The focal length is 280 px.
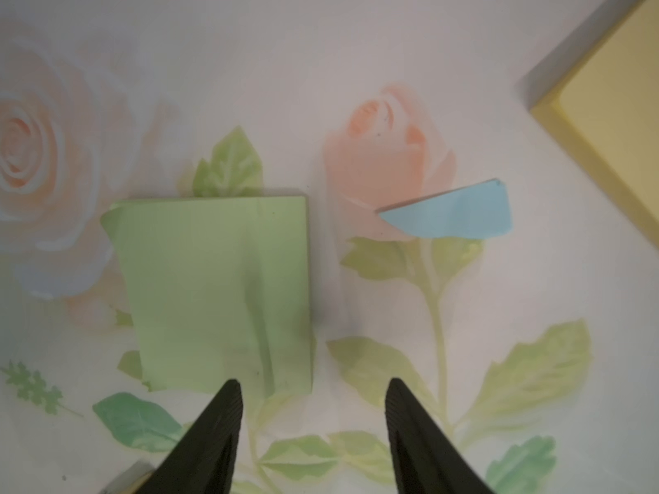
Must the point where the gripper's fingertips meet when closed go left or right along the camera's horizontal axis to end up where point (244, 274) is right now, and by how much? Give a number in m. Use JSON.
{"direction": "left", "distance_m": 0.032}

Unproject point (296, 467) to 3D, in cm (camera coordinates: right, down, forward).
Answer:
(-1.7, 10.1, 13.8)

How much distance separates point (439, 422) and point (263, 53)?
15.9cm

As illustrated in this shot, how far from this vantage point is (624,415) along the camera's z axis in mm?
118

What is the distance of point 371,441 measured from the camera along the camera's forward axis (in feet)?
0.43

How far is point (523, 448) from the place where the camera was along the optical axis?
0.12 m

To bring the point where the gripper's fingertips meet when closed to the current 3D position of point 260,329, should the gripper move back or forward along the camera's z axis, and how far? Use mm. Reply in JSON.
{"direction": "forward", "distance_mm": 27}

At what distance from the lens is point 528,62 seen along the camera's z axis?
95 millimetres

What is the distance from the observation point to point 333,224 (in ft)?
0.36

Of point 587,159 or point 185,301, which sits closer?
point 587,159

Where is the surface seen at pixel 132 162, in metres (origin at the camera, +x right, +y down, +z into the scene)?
(-0.083, -0.034, 0.112)

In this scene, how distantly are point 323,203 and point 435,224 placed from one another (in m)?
0.04

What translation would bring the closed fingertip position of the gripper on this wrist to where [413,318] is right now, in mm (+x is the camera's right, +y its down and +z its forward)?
(39, -20, 20)

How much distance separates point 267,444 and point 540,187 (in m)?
0.16

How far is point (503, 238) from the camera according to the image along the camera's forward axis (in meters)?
0.11

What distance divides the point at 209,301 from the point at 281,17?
11.0 centimetres

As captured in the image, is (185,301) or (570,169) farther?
(185,301)

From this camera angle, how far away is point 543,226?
10.5cm

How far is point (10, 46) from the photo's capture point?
0.11 m

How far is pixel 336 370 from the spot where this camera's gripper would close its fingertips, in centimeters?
2.9

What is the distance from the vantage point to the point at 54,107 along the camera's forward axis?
0.11m

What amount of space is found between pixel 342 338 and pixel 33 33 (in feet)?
0.57

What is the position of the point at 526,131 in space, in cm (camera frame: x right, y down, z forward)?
(6.9, -3.8, 9.9)

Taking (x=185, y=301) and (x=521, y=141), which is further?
(x=185, y=301)
